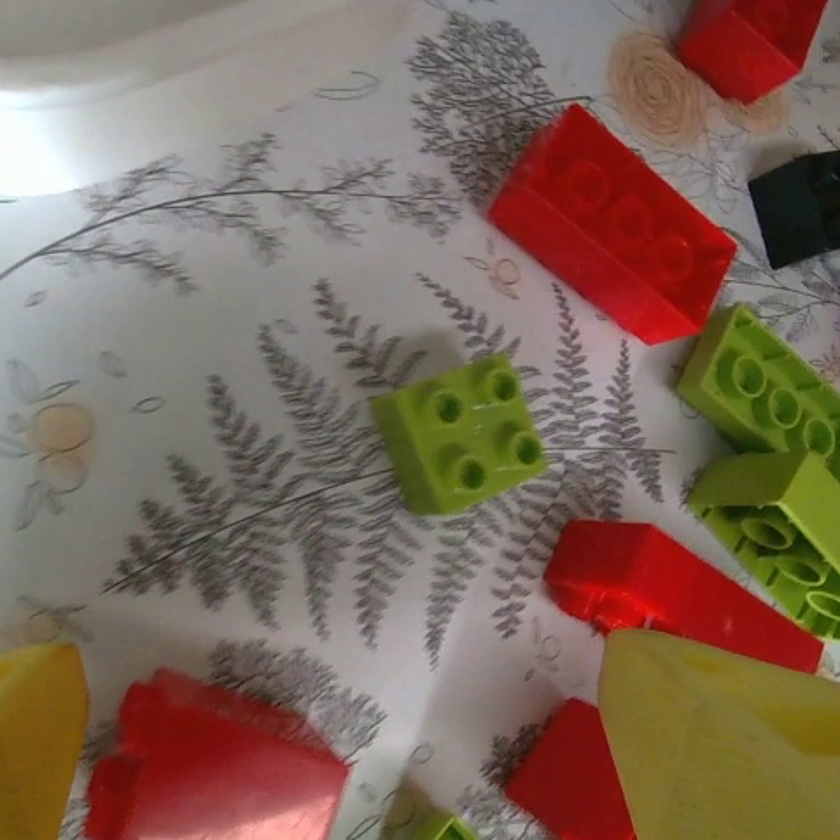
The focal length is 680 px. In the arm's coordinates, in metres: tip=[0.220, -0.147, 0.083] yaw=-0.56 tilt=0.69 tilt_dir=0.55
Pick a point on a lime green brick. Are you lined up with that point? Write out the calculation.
Lime green brick: at (781, 511)
Where the gripper would land if lowered straight down: (239, 613)
Gap right in the picture: about 0.147 m
Gap up in the picture: about 0.022 m
Picture right, in the arm's axes = (cos(yaw), sin(yaw)) = (cos(-0.56), sin(-0.56)) = (0.847, -0.531)
Picture up, in the arm's axes = (-sin(yaw), cos(yaw)) = (0.531, 0.847)
Move = gap right * picture right + gap up * picture up = 0.147 * (0.847, -0.531) + 0.022 * (0.531, 0.847) = (0.136, -0.059) m
Goal = tip + move = (0.220, -0.147) + (0.136, -0.059) = (0.356, -0.206) m
Length of the move = sqrt(0.136^2 + (-0.059)^2) = 0.148 m
Lined up (within 0.02 m)? 0.148 >= 0.02, so no
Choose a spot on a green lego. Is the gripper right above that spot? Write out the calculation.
Green lego: at (457, 429)
Where the gripper would land if lowered straight down: (239, 613)
Gap right in the picture: about 0.047 m
Gap up in the picture: about 0.042 m
Picture right, in the arm's axes = (cos(yaw), sin(yaw)) = (cos(-0.56), sin(-0.56)) = (0.847, -0.531)
Picture up, in the arm's axes = (-sin(yaw), cos(yaw)) = (0.531, 0.847)
Move = gap right * picture right + gap up * picture up = 0.047 * (0.847, -0.531) + 0.042 * (0.531, 0.847) = (0.062, 0.011) m
Goal = tip + move = (0.220, -0.147) + (0.062, 0.011) = (0.282, -0.136) m
Length of the move = sqrt(0.062^2 + 0.011^2) = 0.063 m
Lined up (within 0.02 m)? 0.063 >= 0.02, so no
